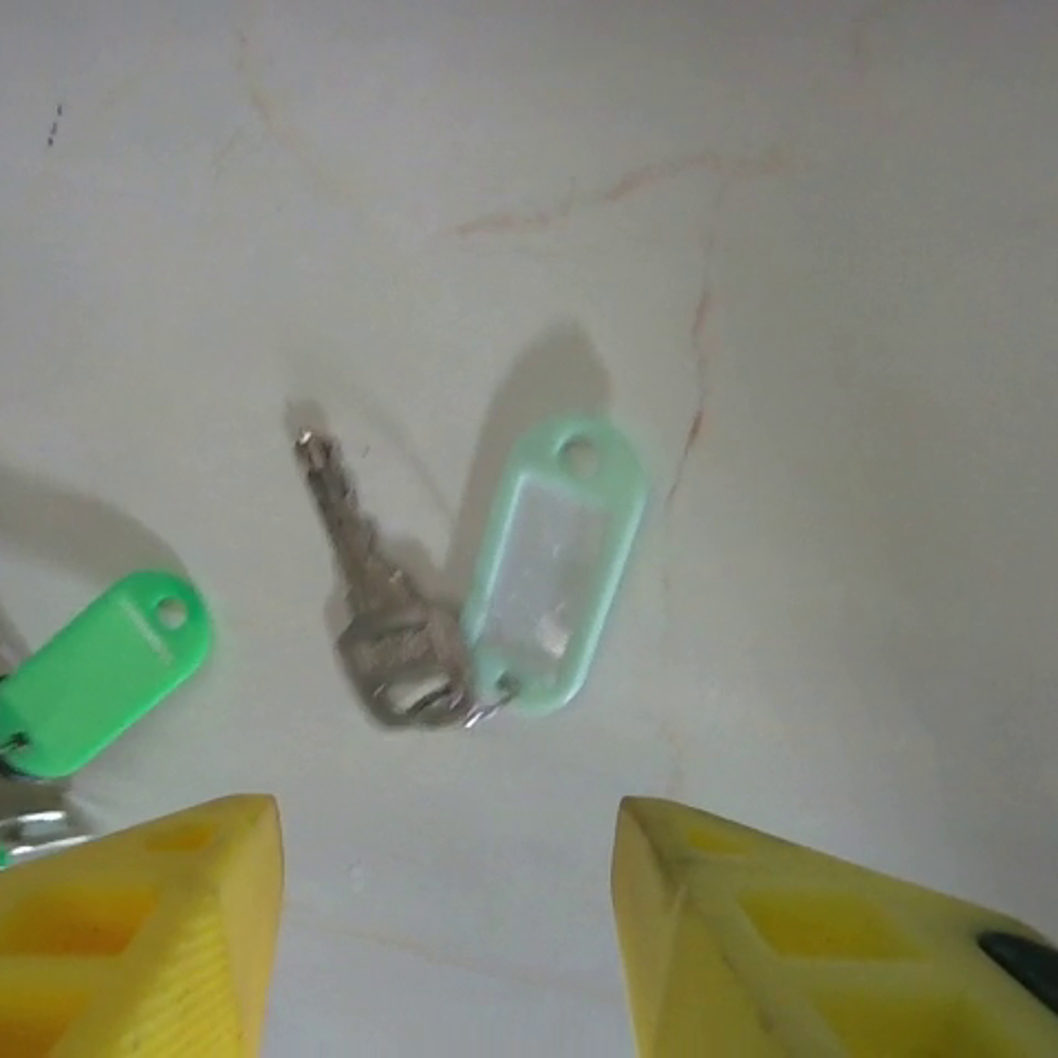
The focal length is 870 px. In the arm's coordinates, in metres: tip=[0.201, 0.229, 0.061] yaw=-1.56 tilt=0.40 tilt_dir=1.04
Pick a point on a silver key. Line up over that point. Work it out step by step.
Silver key: at (404, 651)
Spot straight below the gripper: (553, 665)
Offset right in the picture ≈ -0.026 m
Offset up in the picture ≈ -0.001 m
Picture right, in the arm's axes = (cos(yaw), sin(yaw)) = (cos(-1.56), sin(-1.56)) = (0.011, -1.000)
Picture up, in the arm's axes = (-sin(yaw), cos(yaw)) = (1.000, 0.011)
Move = offset right × picture right + offset up × picture up = -0.026 × (0.011, -1.000) + (-0.001) × (1.000, 0.011) = (-0.001, 0.026) m
New position = tip + move = (0.201, 0.229) + (-0.001, 0.026) = (0.200, 0.255) m
Length of the move = √((-0.001)² + 0.026²) = 0.026 m
Already lined up (within 0.02 m)? 0.026 ≥ 0.02, so no
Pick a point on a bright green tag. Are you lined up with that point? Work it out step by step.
Bright green tag: at (139, 638)
Spot straight below the gripper: (553, 665)
Offset right in the picture ≈ -0.077 m
Offset up in the picture ≈ -0.004 m
Picture right, in the arm's axes = (cos(yaw), sin(yaw)) = (cos(-1.56), sin(-1.56)) = (0.011, -1.000)
Picture up, in the arm's axes = (-sin(yaw), cos(yaw)) = (1.000, 0.011)
Move = offset right × picture right + offset up × picture up = -0.077 × (0.011, -1.000) + (-0.004) × (1.000, 0.011) = (-0.005, 0.077) m
New position = tip + move = (0.201, 0.229) + (-0.005, 0.077) = (0.196, 0.306) m
Length of the move = √((-0.005)² + 0.077²) = 0.077 m
Lined up (within 0.02 m)? 0.077 ≥ 0.02, so no
